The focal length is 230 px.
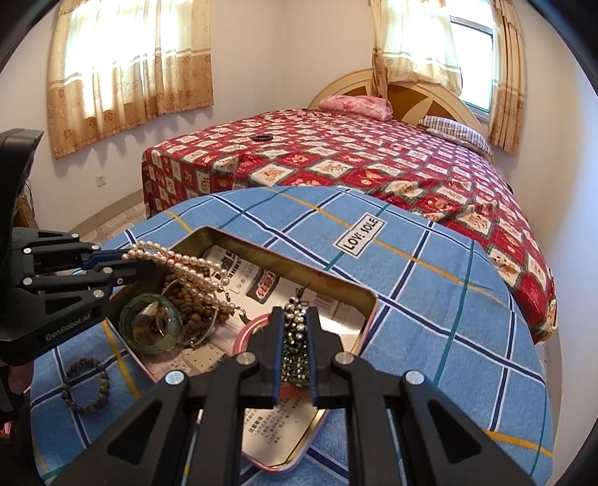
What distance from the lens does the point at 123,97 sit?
1083mm

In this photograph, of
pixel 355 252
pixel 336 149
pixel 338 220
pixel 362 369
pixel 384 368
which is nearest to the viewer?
pixel 362 369

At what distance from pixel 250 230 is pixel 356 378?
26.2cm

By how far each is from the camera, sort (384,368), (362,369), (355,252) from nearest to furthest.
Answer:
(362,369), (384,368), (355,252)

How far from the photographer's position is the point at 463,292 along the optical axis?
0.702 feet

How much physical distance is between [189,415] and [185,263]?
0.130 m

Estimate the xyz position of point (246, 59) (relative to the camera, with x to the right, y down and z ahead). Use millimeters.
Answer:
(-528, -1959, 1824)

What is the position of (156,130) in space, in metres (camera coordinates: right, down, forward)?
(-1.203, -0.987, 1.524)

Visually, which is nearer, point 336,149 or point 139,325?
point 139,325

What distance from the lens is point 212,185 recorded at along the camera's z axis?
63.5cm

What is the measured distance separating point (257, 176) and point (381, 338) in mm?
437

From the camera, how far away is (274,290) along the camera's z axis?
0.226 meters

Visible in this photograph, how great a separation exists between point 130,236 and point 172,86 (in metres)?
1.847

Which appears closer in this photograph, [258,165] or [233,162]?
[258,165]

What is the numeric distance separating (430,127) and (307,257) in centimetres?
179.7

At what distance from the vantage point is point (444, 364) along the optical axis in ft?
0.509

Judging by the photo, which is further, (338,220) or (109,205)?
(109,205)

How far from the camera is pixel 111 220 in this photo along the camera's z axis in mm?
1449

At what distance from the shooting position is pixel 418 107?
5.375 feet

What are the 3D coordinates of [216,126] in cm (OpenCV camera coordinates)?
(-46.0, -66.9, 113.3)

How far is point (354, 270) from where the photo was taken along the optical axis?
0.252m

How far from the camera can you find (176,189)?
2.670 ft

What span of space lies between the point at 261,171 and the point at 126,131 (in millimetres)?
1664
